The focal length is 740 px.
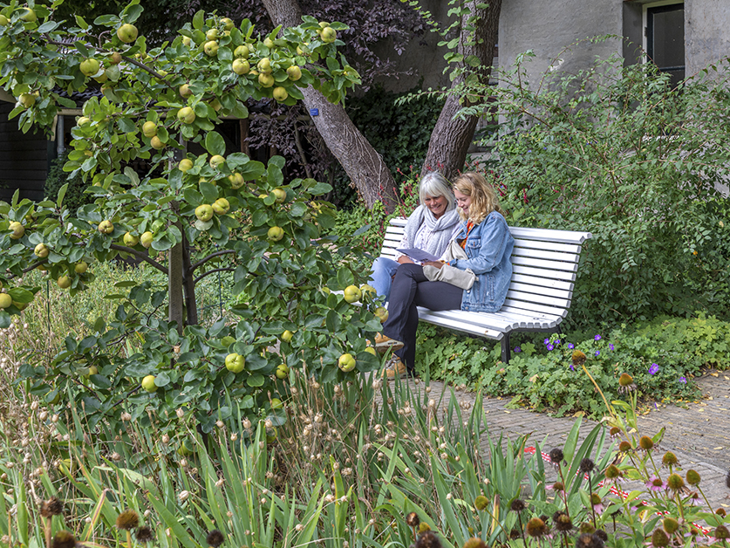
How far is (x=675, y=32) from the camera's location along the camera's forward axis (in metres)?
9.96

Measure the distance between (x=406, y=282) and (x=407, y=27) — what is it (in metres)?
7.55

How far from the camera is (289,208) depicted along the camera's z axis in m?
2.40

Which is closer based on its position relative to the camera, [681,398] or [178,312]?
[178,312]

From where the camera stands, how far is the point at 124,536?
77.5 inches

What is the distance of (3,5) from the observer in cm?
241

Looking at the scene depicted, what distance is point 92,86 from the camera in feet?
38.8

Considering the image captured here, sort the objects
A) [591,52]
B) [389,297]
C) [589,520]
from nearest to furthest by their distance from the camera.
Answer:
[589,520]
[389,297]
[591,52]

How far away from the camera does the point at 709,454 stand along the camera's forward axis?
3.50m

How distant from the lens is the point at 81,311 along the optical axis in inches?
202

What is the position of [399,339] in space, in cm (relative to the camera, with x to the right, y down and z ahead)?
(23, 45, 503)

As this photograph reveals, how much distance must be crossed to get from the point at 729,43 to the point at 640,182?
188 inches

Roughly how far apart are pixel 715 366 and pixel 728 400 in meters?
0.75

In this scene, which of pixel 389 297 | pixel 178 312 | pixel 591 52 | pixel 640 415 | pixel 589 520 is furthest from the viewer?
pixel 591 52

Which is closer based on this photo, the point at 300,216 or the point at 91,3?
the point at 300,216

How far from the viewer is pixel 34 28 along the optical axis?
7.33ft

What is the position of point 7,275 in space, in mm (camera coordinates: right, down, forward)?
(-1226, 5, 2575)

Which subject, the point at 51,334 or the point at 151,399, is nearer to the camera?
the point at 151,399

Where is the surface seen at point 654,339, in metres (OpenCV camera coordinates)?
(1.98, 0.44, 5.04)

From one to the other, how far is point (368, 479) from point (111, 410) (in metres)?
0.91

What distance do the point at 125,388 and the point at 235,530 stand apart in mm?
930

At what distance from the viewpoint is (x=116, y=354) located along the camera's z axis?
277 cm

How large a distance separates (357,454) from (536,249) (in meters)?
3.02
